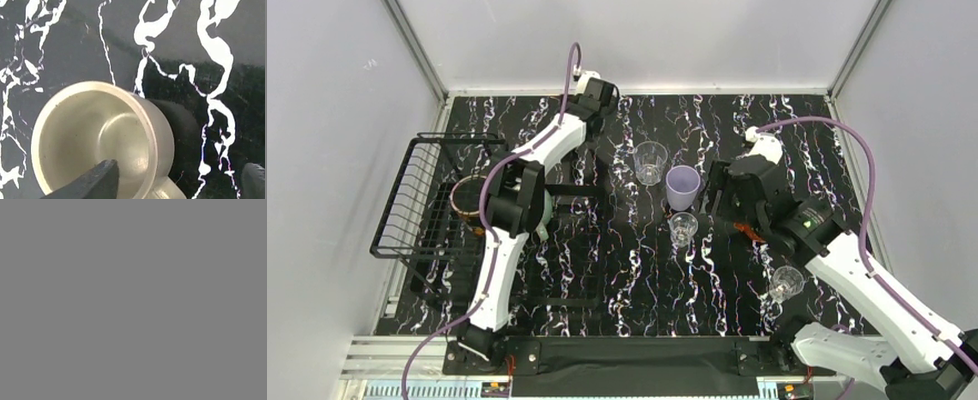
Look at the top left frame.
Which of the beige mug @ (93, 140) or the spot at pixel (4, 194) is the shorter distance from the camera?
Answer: the beige mug @ (93, 140)
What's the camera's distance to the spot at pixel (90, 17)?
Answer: 23.0 cm
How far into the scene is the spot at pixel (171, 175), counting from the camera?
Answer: 19.9 cm
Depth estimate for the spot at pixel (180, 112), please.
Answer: 20.0 cm
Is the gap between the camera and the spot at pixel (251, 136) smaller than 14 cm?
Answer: no
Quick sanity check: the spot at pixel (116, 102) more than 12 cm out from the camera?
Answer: yes
